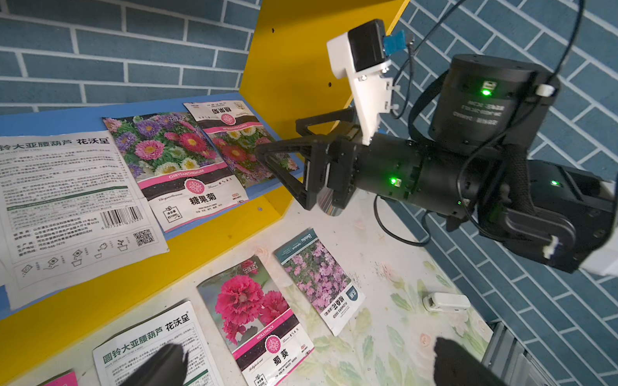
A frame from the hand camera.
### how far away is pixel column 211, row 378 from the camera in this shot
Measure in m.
0.334 m from the camera.

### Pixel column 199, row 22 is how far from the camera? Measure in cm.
The camera is 46.7 cm from pixel column 199, row 22.

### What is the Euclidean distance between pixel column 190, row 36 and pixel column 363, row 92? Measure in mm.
Around 404 mm, point to point.

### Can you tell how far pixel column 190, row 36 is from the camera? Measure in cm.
Pixel column 190, row 36 sits about 47.3 cm away.

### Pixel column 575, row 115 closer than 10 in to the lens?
no

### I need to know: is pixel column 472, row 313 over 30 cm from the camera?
yes

